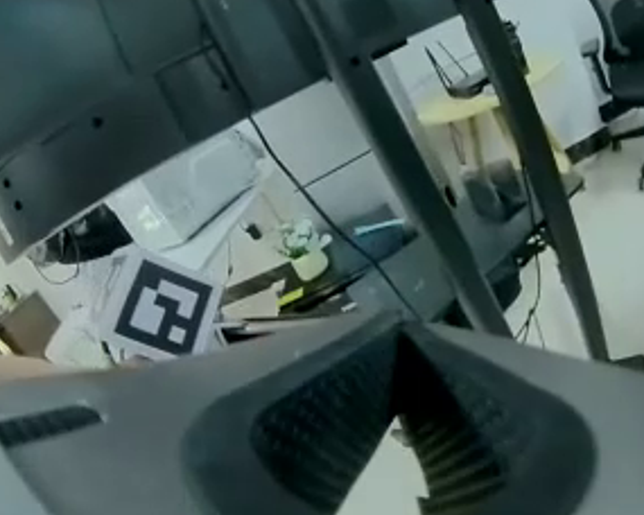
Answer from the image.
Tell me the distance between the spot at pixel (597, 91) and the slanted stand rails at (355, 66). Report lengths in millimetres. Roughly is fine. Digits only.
1789
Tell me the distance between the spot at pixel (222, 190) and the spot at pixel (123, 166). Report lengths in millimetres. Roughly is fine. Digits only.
894
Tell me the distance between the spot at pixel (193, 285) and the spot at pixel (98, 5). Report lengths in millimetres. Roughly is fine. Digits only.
388
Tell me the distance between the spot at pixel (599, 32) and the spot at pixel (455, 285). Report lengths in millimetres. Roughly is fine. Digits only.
1763
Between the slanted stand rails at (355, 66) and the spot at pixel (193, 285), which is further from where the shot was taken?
slanted stand rails at (355, 66)
